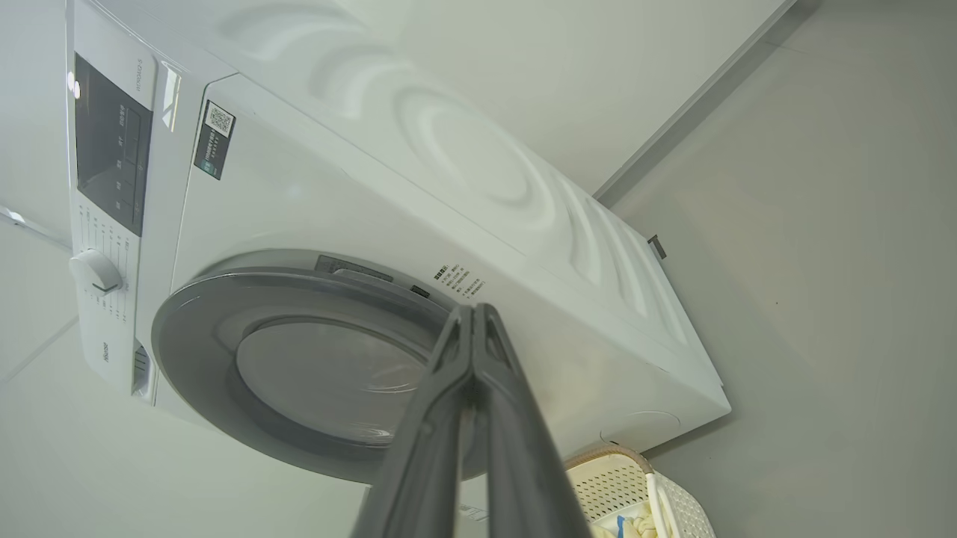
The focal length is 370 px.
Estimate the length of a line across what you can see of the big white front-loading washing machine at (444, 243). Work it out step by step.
Physical size ≈ 89.1 cm
Opposite edges: (73, 243), (646, 243)
Apparent size = 646 - 73 = 573 px
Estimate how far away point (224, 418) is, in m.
0.54
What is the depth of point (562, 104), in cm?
87.8
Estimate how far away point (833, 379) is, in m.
0.44
